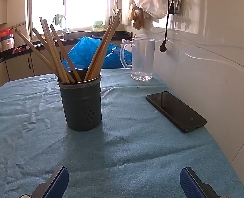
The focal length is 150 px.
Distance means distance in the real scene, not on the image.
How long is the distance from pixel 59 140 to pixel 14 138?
0.361 feet

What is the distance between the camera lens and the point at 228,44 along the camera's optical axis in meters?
0.322

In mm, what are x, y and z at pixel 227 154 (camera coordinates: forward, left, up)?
(332, -310, -147)

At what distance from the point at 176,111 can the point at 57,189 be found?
0.308 meters

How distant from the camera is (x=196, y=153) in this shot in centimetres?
22.5

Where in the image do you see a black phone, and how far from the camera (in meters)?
(176, 111), 0.332 meters

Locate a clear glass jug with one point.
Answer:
[142,58]

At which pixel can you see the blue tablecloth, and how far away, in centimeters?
[127, 152], 23.1 centimeters

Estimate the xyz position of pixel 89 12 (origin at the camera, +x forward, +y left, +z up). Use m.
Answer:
(1.798, 0.445, 1.241)

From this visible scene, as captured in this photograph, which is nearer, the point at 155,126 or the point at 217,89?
the point at 155,126

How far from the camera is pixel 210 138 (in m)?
0.261

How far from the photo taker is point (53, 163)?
0.664ft

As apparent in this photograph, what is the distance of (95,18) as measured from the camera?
1.852m

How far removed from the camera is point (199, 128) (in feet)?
0.952

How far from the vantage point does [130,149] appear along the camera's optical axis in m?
0.237

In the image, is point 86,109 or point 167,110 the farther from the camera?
point 167,110

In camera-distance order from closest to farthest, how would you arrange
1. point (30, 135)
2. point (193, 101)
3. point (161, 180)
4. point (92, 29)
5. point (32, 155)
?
point (161, 180)
point (32, 155)
point (30, 135)
point (193, 101)
point (92, 29)

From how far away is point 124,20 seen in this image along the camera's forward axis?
5.171 feet

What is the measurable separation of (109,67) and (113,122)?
44.2cm

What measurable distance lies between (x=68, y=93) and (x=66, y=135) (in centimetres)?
8.5
